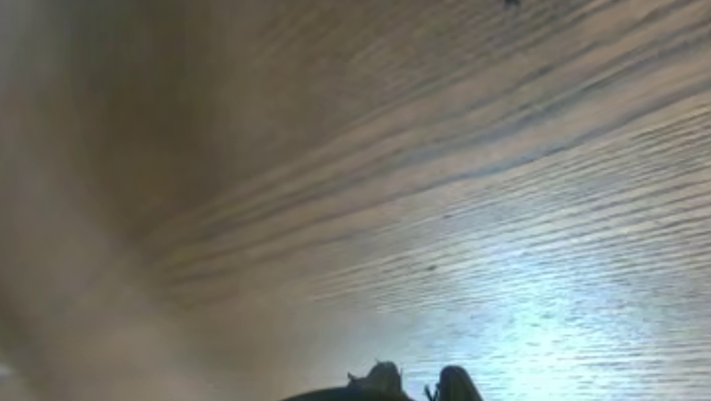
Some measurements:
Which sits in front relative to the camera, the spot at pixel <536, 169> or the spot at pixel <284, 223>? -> spot at pixel <536, 169>
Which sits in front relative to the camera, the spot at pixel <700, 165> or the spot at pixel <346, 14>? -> spot at pixel <700, 165>
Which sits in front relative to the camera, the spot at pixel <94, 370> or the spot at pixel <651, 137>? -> spot at pixel <651, 137>
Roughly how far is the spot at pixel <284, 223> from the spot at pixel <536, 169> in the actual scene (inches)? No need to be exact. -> 5
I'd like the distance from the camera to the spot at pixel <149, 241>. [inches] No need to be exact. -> 15
